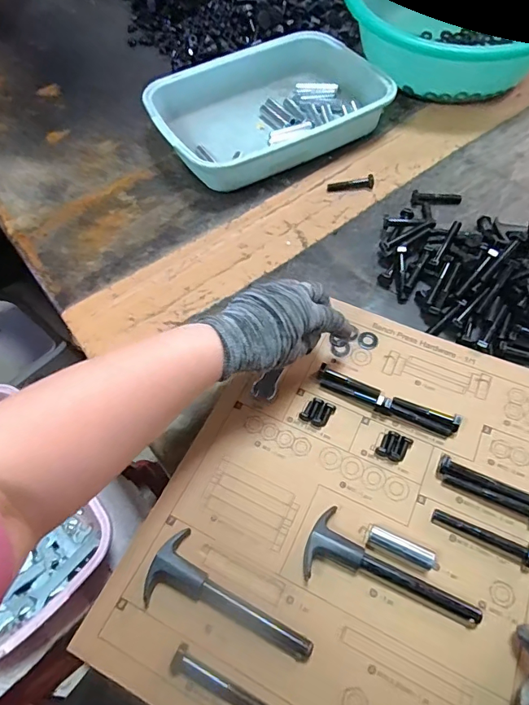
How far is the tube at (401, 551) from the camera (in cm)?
35.4
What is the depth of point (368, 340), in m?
0.46
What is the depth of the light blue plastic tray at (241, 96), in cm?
65.2
